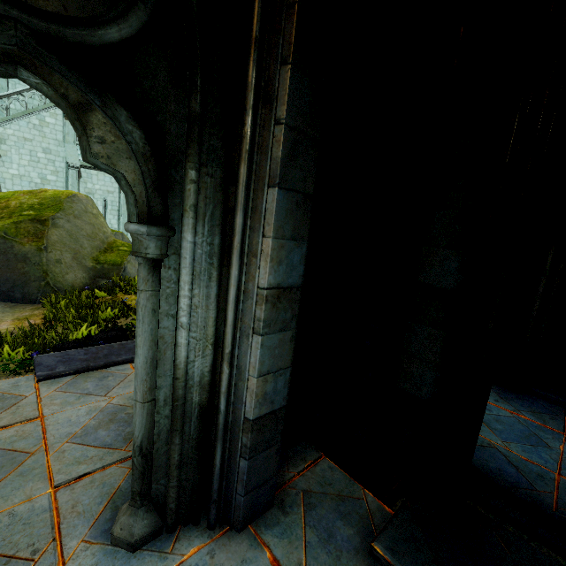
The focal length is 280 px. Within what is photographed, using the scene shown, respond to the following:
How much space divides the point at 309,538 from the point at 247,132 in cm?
293

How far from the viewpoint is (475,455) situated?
338 cm

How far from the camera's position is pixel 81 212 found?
10.6m

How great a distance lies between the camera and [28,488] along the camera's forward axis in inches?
91.2

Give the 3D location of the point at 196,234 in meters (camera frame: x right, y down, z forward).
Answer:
(-0.54, -0.30, 1.78)

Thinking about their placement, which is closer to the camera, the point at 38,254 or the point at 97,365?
the point at 97,365

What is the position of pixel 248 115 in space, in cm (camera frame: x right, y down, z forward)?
(-20, -98, 165)

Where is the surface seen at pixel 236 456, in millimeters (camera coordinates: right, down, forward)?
(-342, 1278, 2082)

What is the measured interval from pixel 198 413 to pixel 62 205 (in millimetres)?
11351

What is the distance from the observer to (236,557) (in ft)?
6.56

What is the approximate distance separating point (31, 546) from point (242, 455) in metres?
1.52

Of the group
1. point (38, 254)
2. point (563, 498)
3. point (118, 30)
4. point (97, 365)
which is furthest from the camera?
point (38, 254)

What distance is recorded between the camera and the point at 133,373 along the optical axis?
4.15m

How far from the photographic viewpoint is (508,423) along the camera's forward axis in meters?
4.11

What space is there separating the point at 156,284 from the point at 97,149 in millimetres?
782

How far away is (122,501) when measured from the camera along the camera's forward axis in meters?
2.29

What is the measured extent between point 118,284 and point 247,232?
8.22 metres

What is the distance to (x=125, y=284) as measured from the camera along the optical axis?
28.0 feet

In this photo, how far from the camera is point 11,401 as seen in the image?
3.24 m

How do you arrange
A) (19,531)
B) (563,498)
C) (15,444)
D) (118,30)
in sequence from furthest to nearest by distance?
(563,498) > (15,444) > (19,531) > (118,30)

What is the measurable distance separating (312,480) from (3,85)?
28533 mm

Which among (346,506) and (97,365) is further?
(97,365)

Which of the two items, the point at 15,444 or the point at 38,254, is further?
the point at 38,254
